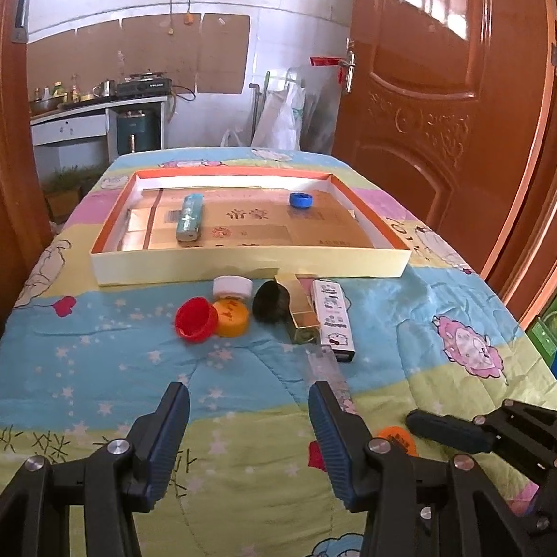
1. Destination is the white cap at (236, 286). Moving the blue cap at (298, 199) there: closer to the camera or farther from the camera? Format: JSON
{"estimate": "closer"}
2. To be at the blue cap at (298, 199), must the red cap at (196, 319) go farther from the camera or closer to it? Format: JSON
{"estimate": "farther"}
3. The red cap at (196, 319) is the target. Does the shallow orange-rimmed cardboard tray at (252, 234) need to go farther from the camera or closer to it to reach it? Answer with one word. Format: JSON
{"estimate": "closer"}
